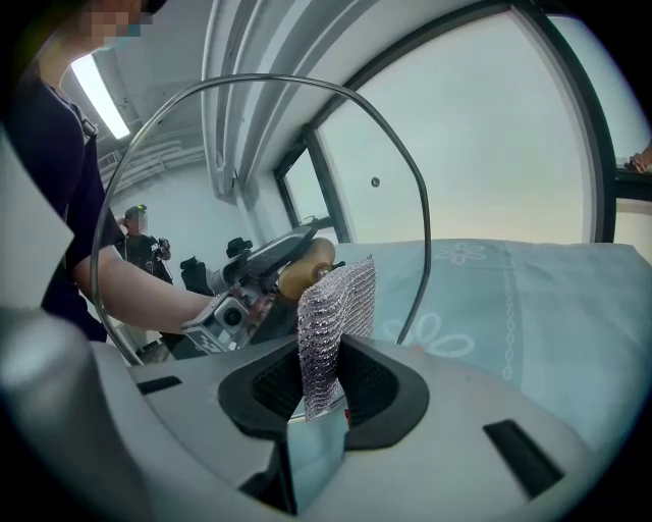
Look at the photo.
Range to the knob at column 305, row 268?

Looks like 0.14 metres.

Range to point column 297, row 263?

Looks like 0.14 metres.

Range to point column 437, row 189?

Looks like 0.70 metres.

